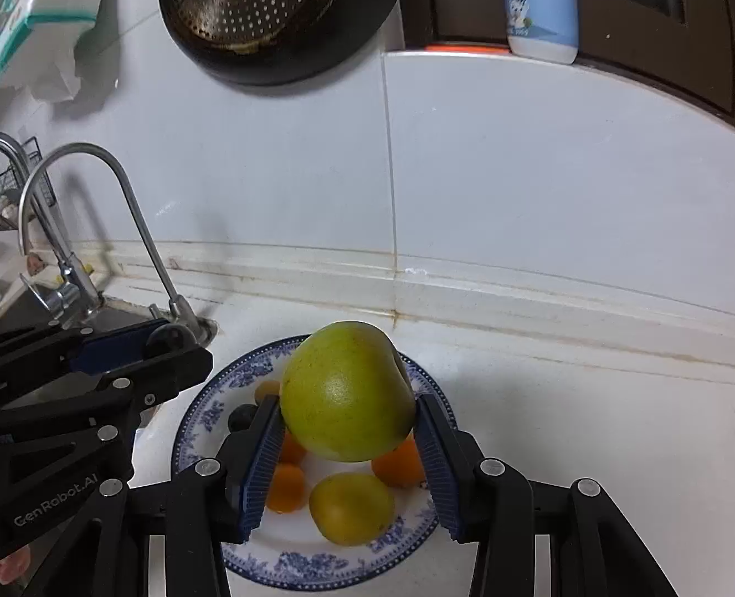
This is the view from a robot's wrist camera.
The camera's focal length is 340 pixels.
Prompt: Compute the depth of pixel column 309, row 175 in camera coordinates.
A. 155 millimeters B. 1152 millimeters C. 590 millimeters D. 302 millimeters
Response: D

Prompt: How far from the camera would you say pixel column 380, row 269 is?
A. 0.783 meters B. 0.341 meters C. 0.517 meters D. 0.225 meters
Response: B

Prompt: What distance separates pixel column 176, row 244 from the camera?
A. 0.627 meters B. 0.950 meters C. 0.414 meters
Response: C

